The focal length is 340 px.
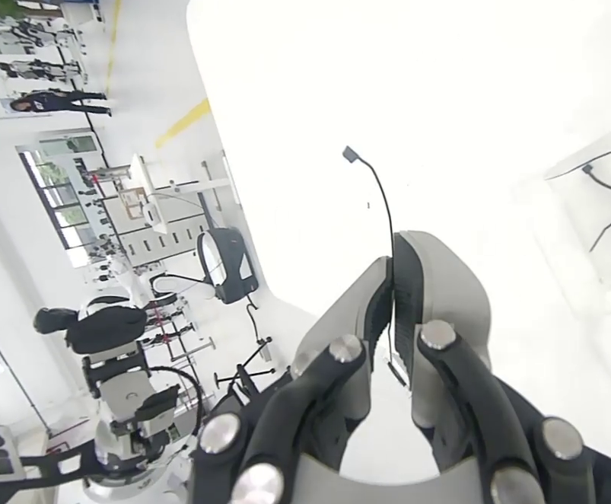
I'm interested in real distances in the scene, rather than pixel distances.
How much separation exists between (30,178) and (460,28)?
6.547m

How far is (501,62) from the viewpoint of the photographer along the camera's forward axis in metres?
0.207

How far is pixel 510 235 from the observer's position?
0.784ft

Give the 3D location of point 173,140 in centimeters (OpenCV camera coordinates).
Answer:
(-129.2, -117.2, 403.8)

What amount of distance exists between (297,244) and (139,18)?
3927 millimetres

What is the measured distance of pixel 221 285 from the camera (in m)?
3.263

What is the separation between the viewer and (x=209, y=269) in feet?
11.128

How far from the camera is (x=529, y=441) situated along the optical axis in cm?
6.1

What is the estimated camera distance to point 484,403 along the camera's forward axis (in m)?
0.065

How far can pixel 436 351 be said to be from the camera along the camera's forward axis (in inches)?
3.12

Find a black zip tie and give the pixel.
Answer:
(380, 190)

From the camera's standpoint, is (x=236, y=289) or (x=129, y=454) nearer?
(x=129, y=454)

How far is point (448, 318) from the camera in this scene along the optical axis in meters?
0.090

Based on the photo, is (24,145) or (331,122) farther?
(24,145)

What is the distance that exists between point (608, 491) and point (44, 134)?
22.114ft

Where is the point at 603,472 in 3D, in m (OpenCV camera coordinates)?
(0.581, 0.437, 0.541)

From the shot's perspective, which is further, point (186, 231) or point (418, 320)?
point (186, 231)

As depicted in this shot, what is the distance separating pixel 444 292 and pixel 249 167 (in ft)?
2.098
